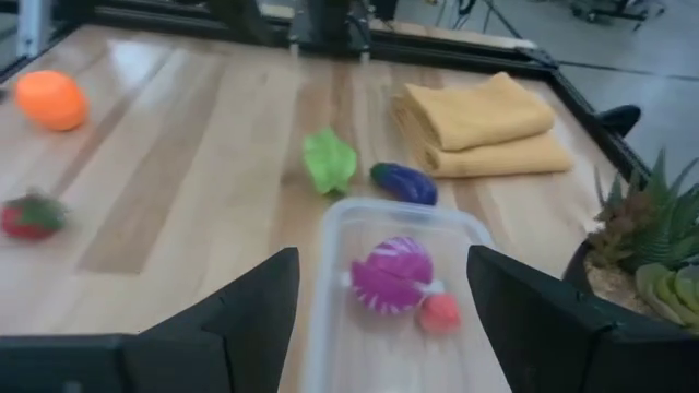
**how far ahead of the gripper tips is the strawberry located at (33, 216) along its axis
I need it in cm. Roughly is fine. Answer in JSON.**
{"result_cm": 14}

**What about the orange located at (49, 97), within 80 cm of the jaw tips? Answer in JSON.**
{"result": true}

**Which of the two, the pink lumpy fruit located at (389, 277) or the cloth located at (488, 114), is closer to the fingers of the gripper? Answer in JSON.**
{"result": "pink lumpy fruit"}

**Quick one: lateral offset from the jaws to the strawberry located at (33, 216), in cm? Roughly is fine. Answer in JSON. Use signs: + is right.**
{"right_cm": -24}

